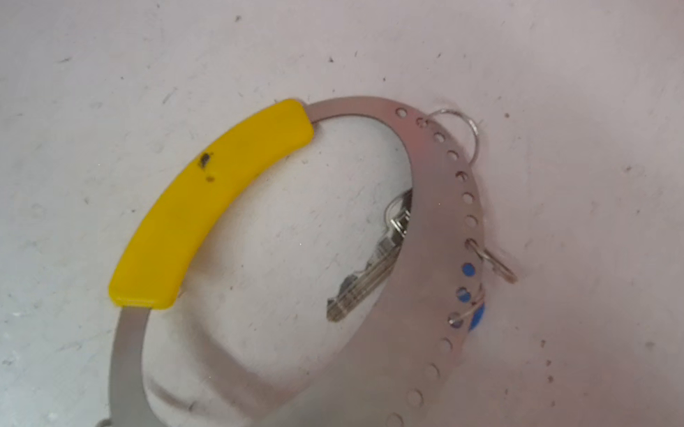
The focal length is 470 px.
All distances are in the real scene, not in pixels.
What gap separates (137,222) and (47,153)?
0.114 feet

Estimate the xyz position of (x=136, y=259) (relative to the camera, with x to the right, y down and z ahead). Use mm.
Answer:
(-58, 12, 132)

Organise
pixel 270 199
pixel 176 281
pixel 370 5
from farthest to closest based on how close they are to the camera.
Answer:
1. pixel 370 5
2. pixel 270 199
3. pixel 176 281

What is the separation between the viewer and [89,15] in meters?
0.157

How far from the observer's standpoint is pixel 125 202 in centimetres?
14.8

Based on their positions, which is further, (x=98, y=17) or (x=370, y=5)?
(x=370, y=5)

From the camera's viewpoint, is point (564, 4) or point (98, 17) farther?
point (564, 4)

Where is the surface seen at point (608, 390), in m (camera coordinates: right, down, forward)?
(0.094, 0.058, 0.168)

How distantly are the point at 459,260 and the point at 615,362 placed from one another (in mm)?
75

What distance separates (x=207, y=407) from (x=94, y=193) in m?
0.071

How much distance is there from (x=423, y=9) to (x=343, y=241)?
0.306ft

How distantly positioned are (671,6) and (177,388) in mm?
249

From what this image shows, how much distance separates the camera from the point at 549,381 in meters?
0.164

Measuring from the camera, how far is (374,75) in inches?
6.82

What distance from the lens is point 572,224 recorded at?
178 mm

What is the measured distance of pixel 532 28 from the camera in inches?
7.55

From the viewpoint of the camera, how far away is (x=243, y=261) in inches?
5.97

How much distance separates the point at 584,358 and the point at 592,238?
1.65 inches

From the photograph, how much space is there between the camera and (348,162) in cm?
16.5

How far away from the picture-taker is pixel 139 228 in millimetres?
135

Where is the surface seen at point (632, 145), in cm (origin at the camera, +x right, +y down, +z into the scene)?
(11.8, -2.6, 19.0)

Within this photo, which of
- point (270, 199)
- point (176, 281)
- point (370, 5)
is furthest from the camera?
point (370, 5)

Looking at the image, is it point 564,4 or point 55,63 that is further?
point 564,4
